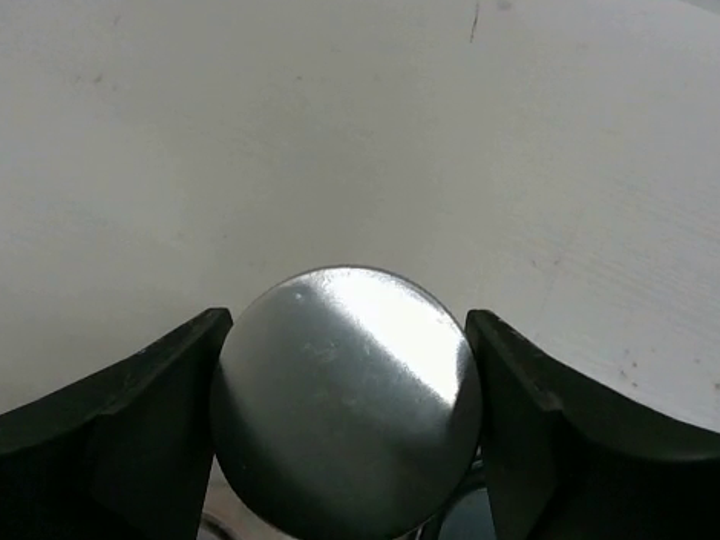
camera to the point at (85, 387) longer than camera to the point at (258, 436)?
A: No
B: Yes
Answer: A
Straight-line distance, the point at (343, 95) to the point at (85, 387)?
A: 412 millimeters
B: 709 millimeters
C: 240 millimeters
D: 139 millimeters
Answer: C
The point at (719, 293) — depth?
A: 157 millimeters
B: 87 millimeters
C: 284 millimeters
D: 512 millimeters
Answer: C
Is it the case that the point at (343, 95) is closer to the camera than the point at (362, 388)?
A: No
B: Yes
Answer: A
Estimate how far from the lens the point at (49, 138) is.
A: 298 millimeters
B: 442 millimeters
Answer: A
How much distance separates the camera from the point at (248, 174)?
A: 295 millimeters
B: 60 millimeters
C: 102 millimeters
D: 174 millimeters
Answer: A
